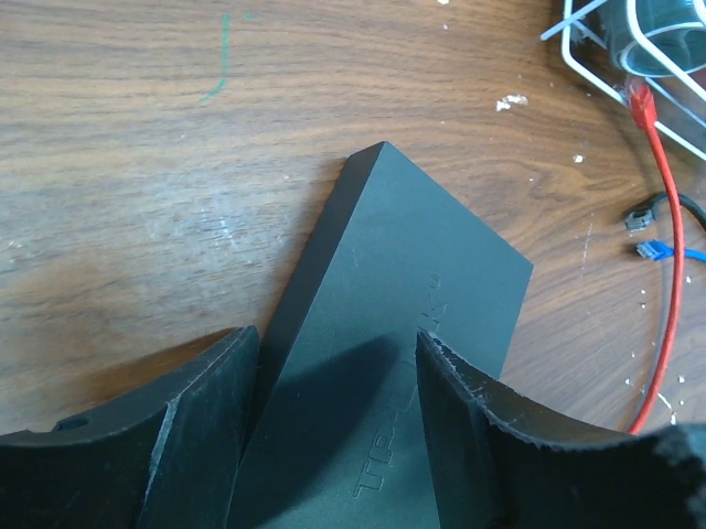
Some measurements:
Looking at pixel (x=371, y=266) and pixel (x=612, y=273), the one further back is pixel (x=612, y=273).
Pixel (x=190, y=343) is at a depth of 5.6 inches.
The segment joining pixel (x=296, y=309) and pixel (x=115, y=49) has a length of 3.9 inches.
